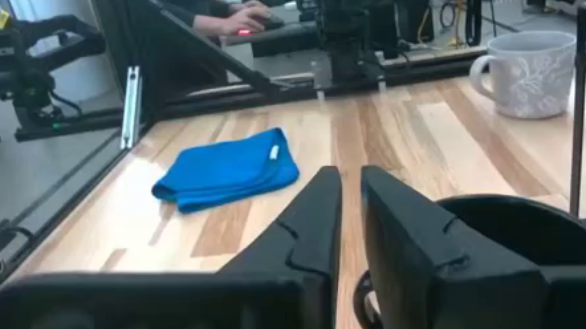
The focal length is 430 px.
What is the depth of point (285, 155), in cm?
54.9
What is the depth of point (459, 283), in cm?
5.6
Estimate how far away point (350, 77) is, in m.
0.759
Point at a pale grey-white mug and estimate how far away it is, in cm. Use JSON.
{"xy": [528, 59], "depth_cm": 51.0}
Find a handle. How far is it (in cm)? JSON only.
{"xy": [481, 63], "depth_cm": 55.7}
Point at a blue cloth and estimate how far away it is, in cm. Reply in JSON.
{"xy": [224, 171], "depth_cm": 53.0}
